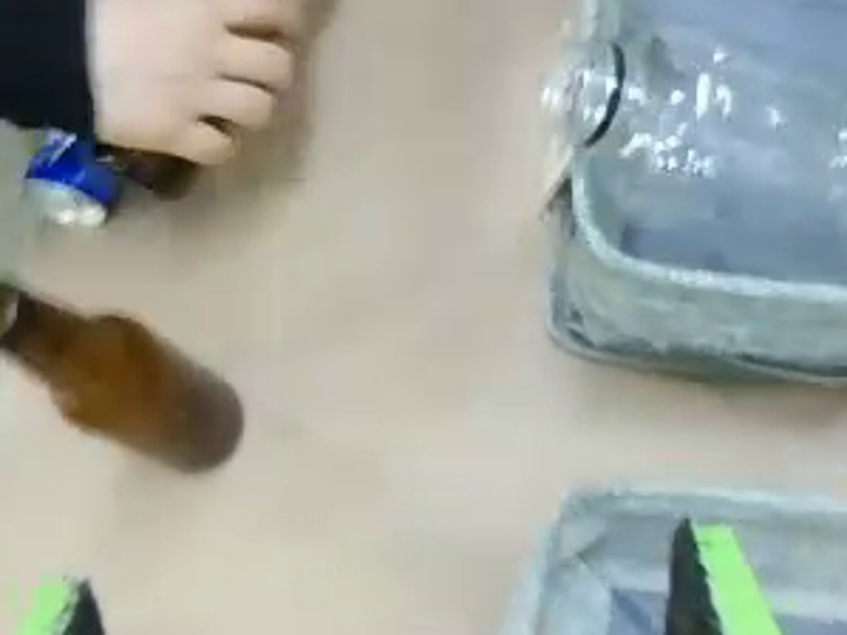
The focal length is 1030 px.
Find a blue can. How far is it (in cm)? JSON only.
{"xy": [72, 185], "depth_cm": 54.2}
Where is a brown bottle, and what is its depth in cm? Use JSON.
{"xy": [117, 378], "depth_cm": 41.0}
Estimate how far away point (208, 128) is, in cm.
47.7
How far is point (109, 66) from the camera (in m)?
0.461
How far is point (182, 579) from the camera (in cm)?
50.0
